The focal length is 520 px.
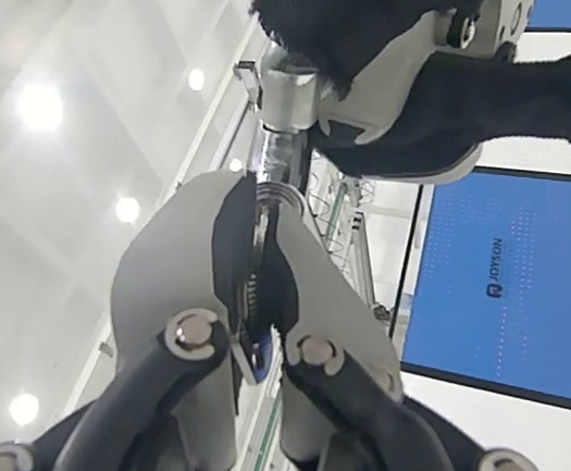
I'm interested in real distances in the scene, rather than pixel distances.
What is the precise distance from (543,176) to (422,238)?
884 mm

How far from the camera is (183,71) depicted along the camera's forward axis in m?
4.770

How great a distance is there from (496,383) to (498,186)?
4.265ft

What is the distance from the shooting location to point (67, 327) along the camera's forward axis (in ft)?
12.937

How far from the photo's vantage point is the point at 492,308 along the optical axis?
3051 millimetres

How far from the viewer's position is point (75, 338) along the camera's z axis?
4008 mm

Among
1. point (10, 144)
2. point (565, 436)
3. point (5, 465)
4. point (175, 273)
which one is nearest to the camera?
point (5, 465)

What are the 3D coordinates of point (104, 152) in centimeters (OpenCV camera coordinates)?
(-145.4, -66.5, 409.5)

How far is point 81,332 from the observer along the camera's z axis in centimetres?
405.7

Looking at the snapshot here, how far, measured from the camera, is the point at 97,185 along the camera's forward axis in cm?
407.1

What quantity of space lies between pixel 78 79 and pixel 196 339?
4.203 meters

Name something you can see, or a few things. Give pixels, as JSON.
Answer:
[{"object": "key", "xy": [255, 308]}, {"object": "lock", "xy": [287, 100]}]

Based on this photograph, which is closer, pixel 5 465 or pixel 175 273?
pixel 5 465

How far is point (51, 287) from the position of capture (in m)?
3.791

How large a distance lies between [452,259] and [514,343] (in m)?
0.604

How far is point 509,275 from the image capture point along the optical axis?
3.133m

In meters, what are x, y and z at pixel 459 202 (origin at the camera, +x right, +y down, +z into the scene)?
(1.138, -0.215, 3.459)
